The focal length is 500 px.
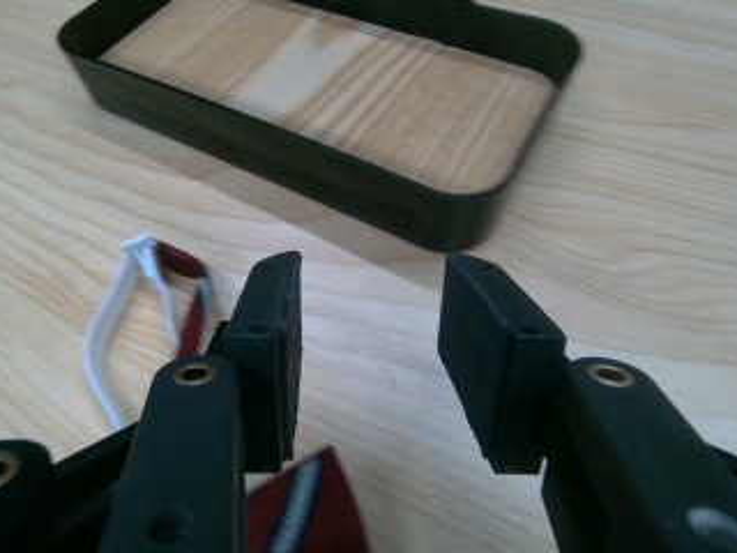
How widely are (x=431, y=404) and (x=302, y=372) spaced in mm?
40

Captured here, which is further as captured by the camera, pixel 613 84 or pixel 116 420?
pixel 613 84

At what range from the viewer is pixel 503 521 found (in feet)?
0.429

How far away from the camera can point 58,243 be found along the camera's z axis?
0.179m

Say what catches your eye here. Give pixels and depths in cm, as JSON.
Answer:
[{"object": "striped red cloth", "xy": [305, 508], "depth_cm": 13.1}]

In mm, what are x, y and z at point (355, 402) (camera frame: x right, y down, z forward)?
(-4, 37, 148)

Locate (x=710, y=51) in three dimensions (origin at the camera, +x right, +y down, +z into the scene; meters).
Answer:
(0.148, -0.098, 0.228)

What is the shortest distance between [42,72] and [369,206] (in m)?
0.193

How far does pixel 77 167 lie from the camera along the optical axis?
0.200 metres

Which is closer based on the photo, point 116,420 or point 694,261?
point 116,420

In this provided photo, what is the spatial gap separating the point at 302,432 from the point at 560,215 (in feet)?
0.379

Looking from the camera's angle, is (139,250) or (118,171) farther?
(118,171)

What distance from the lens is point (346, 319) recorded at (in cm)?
16.2

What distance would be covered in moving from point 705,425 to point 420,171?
114 millimetres

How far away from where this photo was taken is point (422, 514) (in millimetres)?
132

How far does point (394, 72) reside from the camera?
8.32 inches

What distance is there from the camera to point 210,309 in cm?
16.4

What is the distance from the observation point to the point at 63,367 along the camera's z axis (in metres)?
0.154
